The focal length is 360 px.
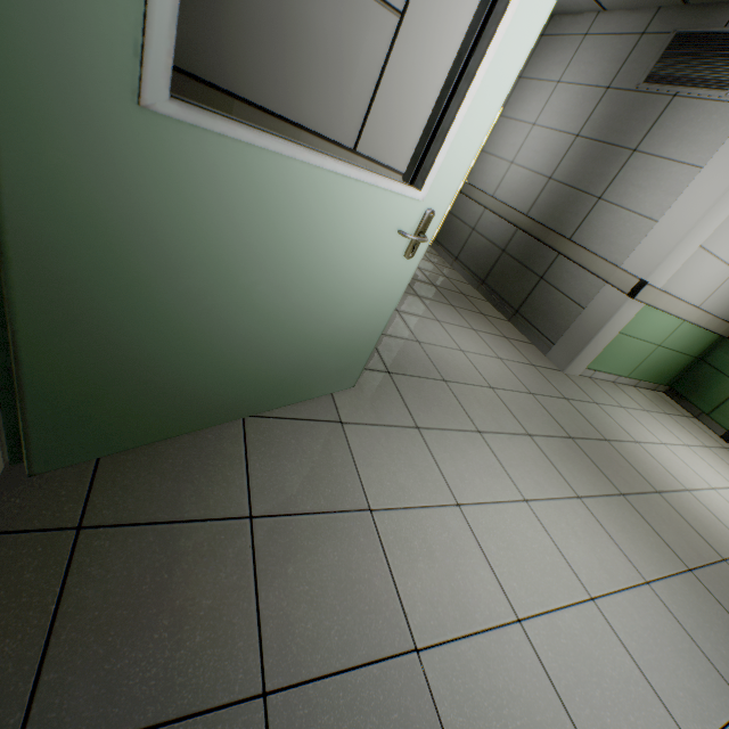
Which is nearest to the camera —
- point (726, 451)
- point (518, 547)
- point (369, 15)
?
point (369, 15)

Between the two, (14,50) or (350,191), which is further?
(350,191)

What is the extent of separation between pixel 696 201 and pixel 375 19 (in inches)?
134

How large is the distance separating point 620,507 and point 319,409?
2066mm

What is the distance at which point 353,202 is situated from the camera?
4.04 ft

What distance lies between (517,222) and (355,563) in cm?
480

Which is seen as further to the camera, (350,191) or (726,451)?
(726,451)

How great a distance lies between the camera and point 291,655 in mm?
1049

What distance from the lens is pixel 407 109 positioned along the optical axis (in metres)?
1.50

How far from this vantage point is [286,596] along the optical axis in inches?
45.8

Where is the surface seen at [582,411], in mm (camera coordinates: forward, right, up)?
(3375, 2020, -438)

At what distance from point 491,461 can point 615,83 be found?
4495mm

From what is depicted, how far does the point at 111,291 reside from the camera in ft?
2.97

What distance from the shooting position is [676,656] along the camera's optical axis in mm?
1607

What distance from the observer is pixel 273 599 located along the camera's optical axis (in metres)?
1.14

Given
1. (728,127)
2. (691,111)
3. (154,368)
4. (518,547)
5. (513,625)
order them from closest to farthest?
(154,368) → (513,625) → (518,547) → (728,127) → (691,111)

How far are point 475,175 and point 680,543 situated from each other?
5.34 m

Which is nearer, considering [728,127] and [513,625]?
[513,625]

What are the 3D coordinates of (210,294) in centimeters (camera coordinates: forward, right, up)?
(110, -47, 21)

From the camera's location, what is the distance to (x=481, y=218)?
216 inches

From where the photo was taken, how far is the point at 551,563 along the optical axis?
174 centimetres

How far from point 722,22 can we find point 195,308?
507 cm

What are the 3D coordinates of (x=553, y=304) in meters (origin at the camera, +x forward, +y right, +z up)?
(4.25, 2.20, 0.70)
